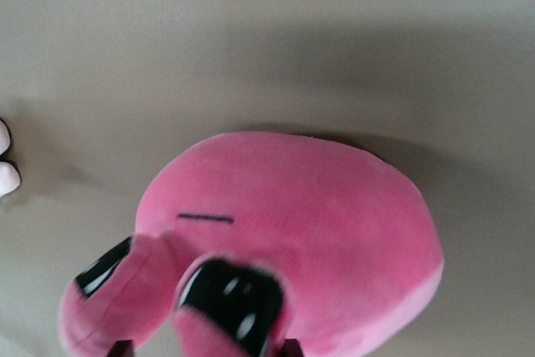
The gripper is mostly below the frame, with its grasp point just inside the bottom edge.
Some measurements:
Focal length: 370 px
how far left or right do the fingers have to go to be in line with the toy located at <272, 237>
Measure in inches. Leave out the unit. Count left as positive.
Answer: -1.1
